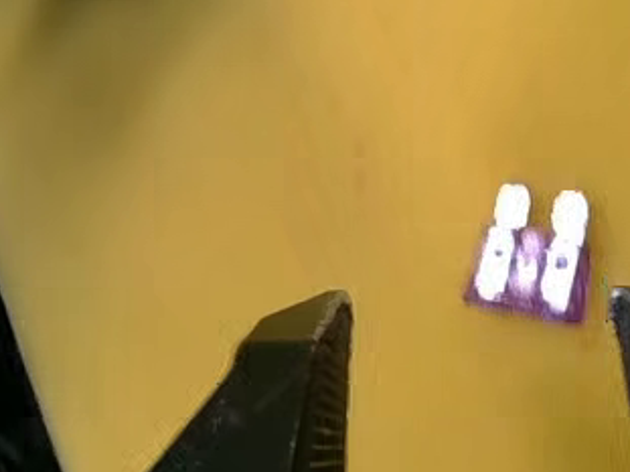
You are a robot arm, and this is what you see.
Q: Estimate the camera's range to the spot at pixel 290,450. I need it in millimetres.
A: About 66 mm
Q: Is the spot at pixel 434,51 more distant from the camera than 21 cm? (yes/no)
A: No
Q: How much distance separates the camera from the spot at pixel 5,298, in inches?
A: About 9.4 in
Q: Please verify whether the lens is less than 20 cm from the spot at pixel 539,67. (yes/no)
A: Yes
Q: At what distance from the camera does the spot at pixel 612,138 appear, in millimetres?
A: About 106 mm
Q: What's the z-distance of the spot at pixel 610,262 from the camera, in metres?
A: About 0.103 m
